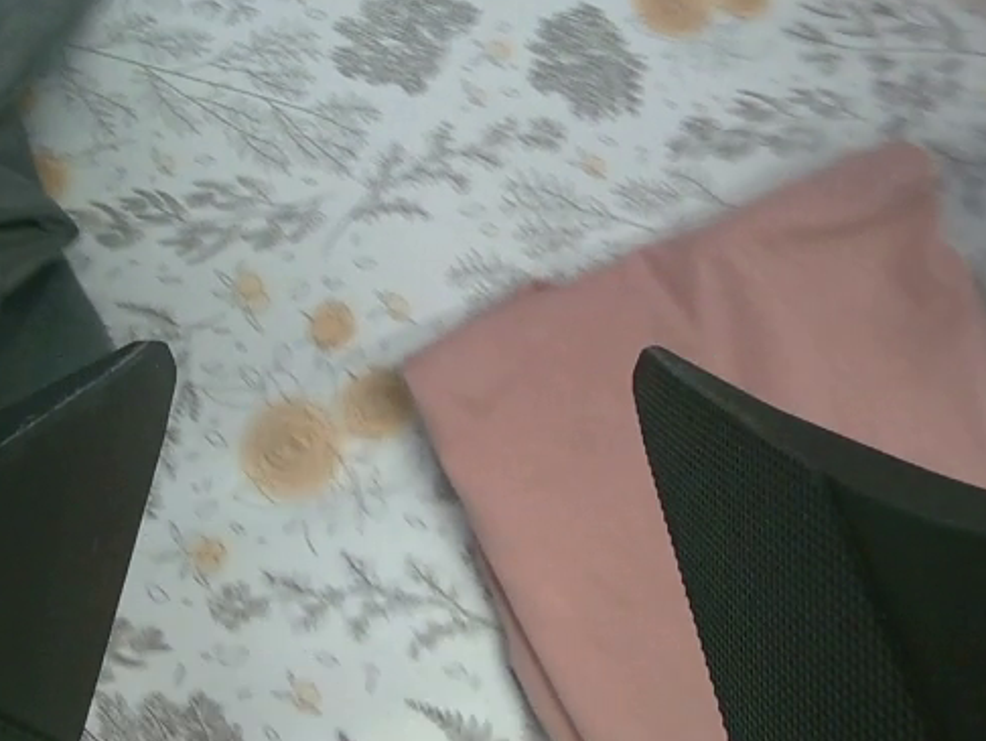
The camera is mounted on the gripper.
[request] How far must I translate sideways so my jaws align with the pink cloth at (x=828, y=299)?
[reply] Right by 19.1 centimeters.
[request] I need the approach-axis distance from the fingertips to the pink cloth at (x=828, y=299).
[reply] 13.5 centimeters.
